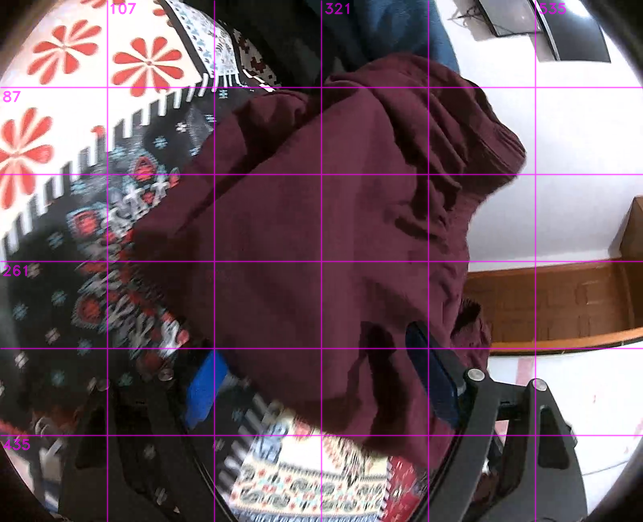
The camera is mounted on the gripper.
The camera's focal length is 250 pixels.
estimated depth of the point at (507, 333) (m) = 1.489
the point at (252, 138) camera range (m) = 0.113
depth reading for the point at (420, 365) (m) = 0.090
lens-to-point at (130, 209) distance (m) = 0.080
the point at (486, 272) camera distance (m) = 1.938
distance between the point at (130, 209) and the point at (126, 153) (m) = 0.025
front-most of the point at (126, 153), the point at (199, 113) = point at (126, 153)
